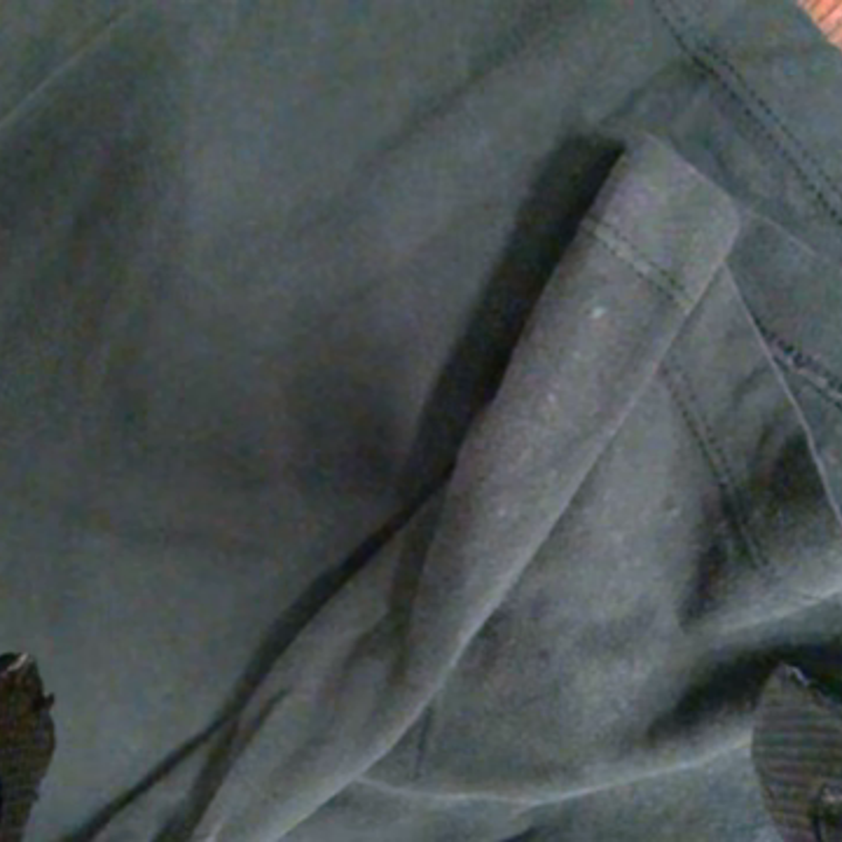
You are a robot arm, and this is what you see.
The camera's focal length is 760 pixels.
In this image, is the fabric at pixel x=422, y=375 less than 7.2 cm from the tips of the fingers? no
